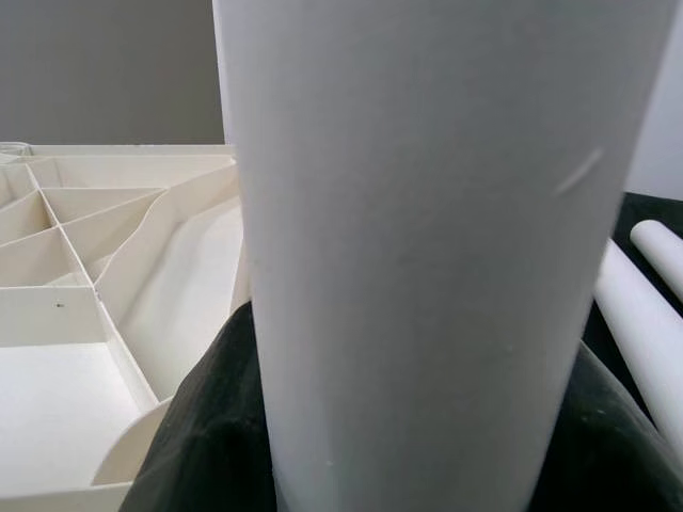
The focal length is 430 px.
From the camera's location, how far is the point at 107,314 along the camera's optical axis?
235 mm

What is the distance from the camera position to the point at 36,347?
0.791ft

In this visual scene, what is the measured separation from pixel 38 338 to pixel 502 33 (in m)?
0.278

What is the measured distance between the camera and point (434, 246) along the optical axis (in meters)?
0.052

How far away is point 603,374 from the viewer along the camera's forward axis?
67 millimetres

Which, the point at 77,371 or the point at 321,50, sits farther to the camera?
the point at 77,371

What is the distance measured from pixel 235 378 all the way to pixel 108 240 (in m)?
0.321

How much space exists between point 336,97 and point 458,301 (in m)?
0.029

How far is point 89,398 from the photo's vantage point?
20.8 cm

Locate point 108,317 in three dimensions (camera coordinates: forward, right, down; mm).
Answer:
(234, -126, 36)

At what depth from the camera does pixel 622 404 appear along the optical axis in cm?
6.3

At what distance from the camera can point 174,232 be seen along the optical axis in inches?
14.89

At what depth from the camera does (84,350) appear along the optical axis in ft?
0.783

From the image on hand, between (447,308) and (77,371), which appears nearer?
(447,308)

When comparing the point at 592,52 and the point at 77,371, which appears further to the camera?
the point at 77,371

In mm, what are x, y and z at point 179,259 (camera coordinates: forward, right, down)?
(340, -126, 7)

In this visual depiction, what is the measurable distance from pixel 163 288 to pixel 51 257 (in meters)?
0.084

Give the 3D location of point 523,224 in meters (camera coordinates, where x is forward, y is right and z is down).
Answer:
(0.052, 0.022, -0.003)

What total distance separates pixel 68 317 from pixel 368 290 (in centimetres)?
24.3

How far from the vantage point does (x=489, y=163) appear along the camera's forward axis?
0.158 feet

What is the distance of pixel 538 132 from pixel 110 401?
0.223 meters
